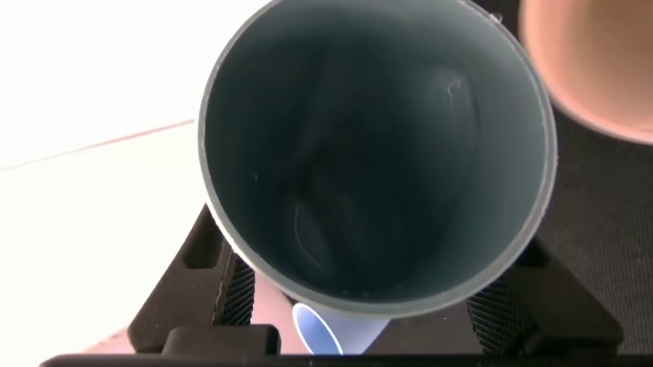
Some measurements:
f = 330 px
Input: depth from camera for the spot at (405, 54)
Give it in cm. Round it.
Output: 10 cm.
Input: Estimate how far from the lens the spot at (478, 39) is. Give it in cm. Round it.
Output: 8 cm.
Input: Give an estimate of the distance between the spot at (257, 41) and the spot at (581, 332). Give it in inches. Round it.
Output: 4 in.
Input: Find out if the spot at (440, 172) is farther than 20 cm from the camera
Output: No.
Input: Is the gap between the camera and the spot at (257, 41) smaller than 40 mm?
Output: No.
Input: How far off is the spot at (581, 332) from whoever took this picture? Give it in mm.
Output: 67 mm.
